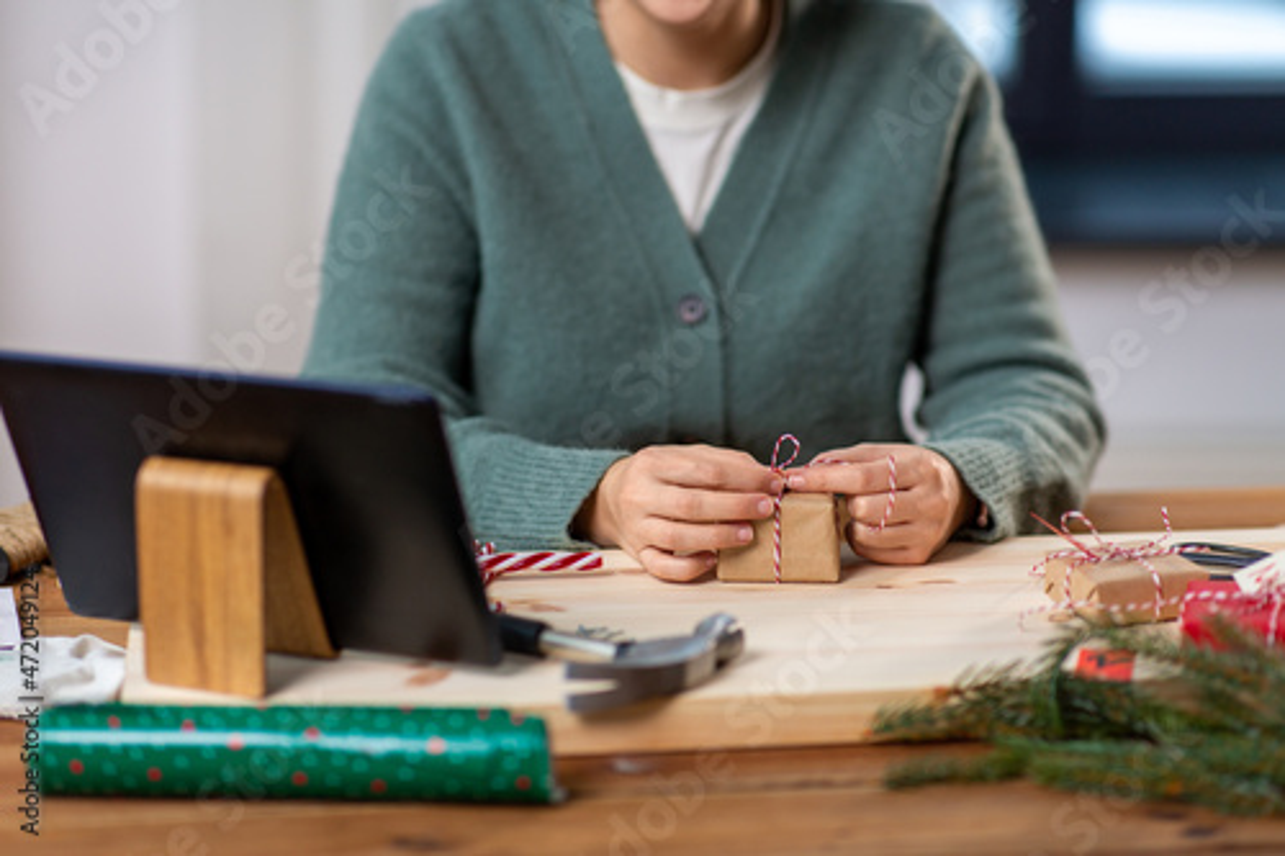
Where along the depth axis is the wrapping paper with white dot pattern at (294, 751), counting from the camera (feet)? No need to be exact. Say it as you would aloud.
Five feet
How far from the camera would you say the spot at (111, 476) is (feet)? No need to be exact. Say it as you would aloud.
Five feet
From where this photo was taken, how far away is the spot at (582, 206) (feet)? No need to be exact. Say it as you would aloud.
Eight feet
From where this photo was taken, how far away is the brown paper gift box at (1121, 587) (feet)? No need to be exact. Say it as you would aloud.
Six feet
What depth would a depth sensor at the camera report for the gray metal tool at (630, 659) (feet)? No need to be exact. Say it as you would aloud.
Five feet
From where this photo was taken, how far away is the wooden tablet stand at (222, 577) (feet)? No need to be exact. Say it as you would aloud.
Five feet
